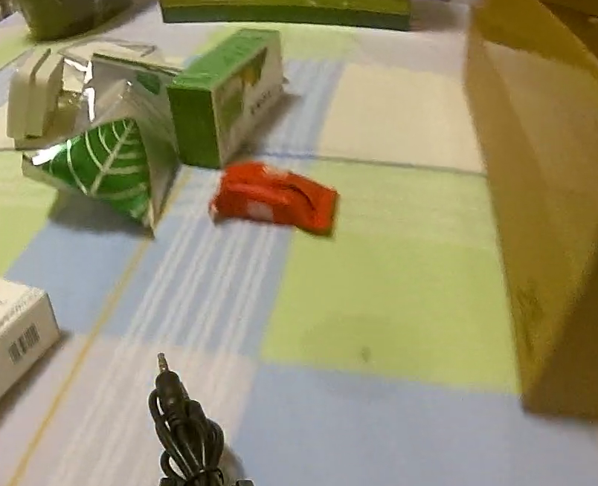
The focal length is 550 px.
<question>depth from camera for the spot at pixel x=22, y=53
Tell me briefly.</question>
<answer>Its depth is about 567 millimetres.</answer>
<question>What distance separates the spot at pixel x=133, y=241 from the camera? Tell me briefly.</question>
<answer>It's 289 millimetres away.</answer>
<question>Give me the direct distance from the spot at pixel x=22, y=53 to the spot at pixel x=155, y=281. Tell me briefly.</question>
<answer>They're about 459 millimetres apart.</answer>
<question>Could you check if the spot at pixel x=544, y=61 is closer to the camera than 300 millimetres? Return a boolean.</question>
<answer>true</answer>
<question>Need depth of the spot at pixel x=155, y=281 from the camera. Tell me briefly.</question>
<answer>Roughly 264 millimetres from the viewpoint.</answer>
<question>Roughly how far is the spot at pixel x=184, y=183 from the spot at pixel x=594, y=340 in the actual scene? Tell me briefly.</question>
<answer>Around 245 millimetres.</answer>
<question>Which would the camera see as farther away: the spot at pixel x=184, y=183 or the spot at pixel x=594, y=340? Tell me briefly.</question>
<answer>It's the spot at pixel x=184, y=183.</answer>
